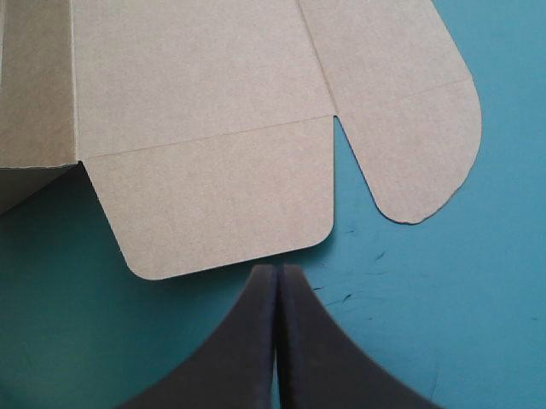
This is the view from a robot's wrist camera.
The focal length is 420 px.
The distance between the camera and the spot at (539,15) comes out to 24.4 centimeters.
The picture puts the spot at (541,179) at a depth of 21.8 centimeters.
The spot at (190,381) has a depth from the camera of 6.6 centimeters.
